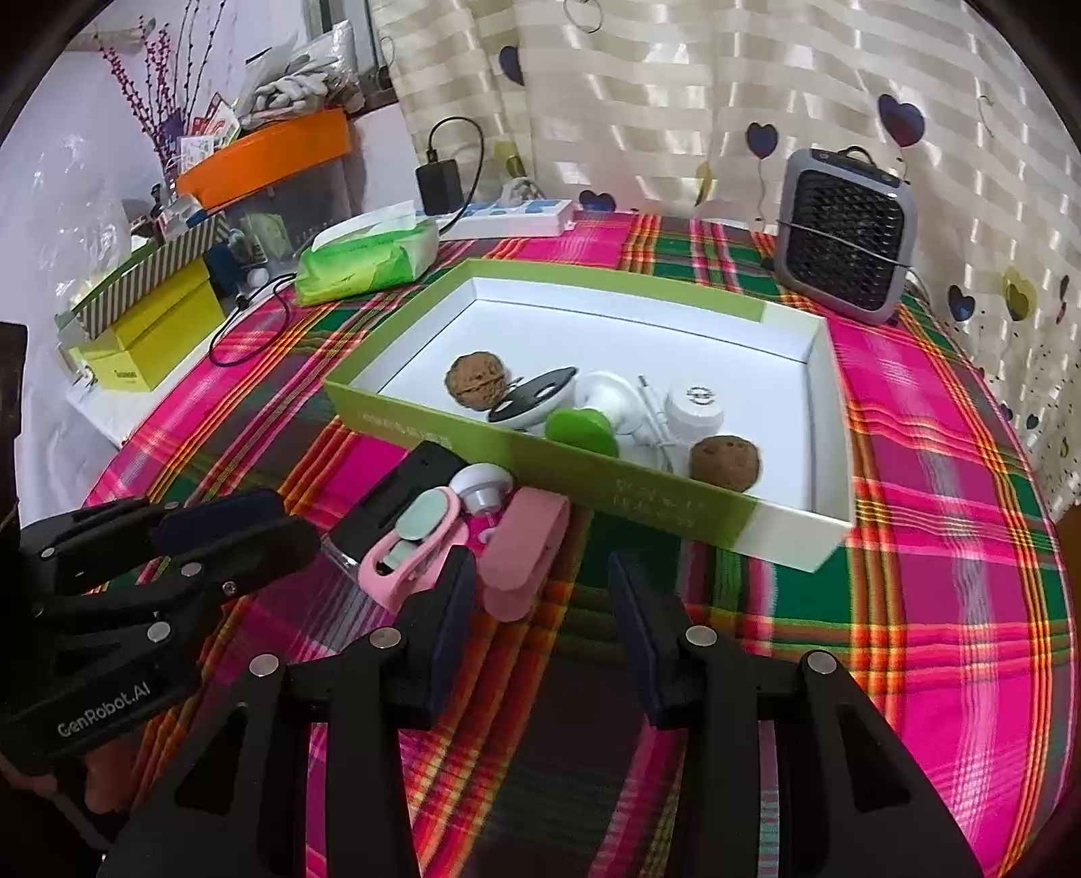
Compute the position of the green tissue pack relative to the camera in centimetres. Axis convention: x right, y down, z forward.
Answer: (-14.1, -18.7, 32.9)
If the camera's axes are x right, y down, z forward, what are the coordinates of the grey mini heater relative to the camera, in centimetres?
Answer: (23.7, -16.7, 22.2)
